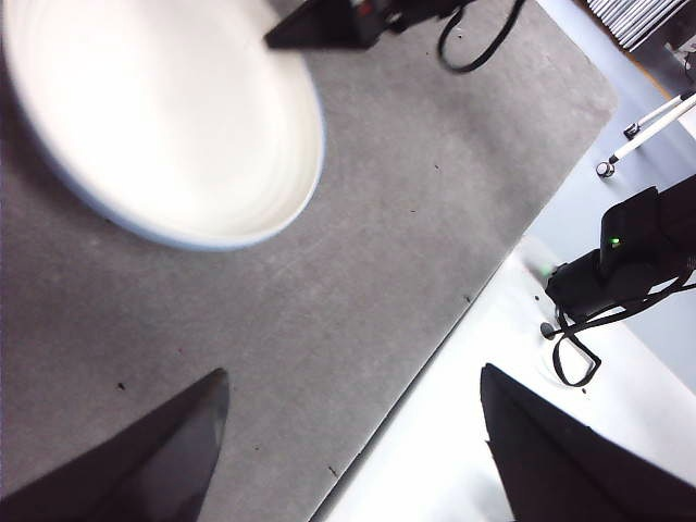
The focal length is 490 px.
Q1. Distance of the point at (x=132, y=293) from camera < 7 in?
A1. No.

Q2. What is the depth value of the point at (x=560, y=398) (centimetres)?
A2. Its depth is about 49.9 cm.

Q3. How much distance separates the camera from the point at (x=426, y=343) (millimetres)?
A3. The point at (x=426, y=343) sits about 452 mm away.

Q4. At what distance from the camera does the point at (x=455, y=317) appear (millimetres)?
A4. Its depth is about 482 mm.

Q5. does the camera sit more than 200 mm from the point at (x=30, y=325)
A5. Yes.

